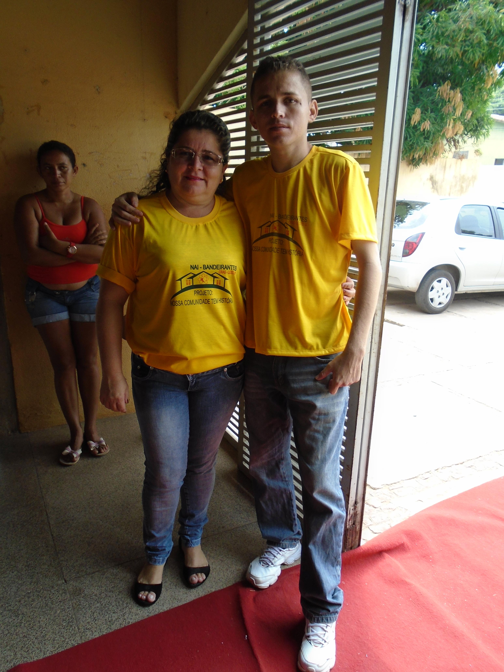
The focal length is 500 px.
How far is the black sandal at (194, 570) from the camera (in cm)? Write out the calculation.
Edges: (180, 536), (188, 587)
Actual size ≈ 19.1 cm
Size in pixels = sqrt((188 - 180)^2 + (587 - 536)^2) = 52 px
Distance from the camera = focal length * actual size / size in pixels = 500 * 19.1 / 52 = 183.7 cm
